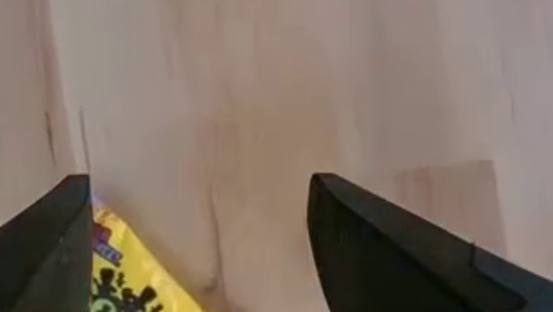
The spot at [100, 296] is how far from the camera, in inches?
7.3 inches.
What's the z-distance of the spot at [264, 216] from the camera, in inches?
7.8 inches.
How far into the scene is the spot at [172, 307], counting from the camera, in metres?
0.187 metres.
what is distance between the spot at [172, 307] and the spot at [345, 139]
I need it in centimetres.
7.7 centimetres.
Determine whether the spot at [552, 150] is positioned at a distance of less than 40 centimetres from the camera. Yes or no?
Yes.
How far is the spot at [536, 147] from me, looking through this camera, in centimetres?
19.5 centimetres.
